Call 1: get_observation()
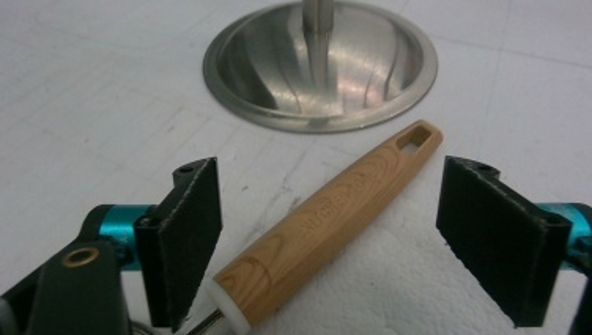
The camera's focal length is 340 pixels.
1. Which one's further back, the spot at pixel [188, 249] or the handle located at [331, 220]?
The handle located at [331, 220].
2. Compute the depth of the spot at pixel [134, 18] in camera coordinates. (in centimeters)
25.4 centimetres.
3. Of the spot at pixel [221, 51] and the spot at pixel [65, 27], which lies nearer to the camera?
The spot at pixel [221, 51].
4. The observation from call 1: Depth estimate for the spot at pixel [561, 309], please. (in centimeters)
11.7 centimetres.
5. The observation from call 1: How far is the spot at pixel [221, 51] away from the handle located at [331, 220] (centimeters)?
14.2 centimetres.
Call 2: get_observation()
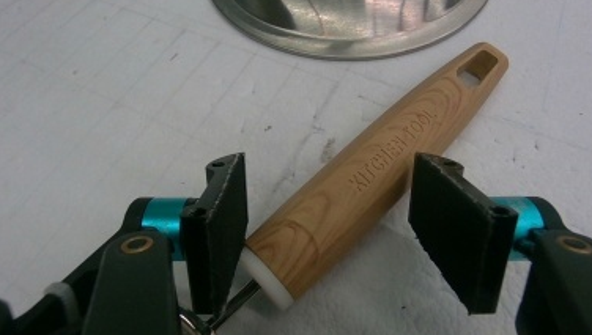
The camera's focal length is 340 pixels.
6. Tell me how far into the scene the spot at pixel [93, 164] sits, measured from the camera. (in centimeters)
12.5 centimetres.
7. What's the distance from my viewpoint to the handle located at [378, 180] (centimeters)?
10.1 centimetres.
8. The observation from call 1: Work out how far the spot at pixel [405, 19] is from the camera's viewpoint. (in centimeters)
23.5 centimetres.
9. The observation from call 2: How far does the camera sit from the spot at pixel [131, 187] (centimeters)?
11.9 centimetres.
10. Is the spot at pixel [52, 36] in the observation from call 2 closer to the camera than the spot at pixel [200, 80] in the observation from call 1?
Yes.
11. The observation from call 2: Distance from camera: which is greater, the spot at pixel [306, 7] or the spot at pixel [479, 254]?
The spot at pixel [306, 7].
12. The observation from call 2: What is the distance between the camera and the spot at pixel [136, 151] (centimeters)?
12.6 centimetres.
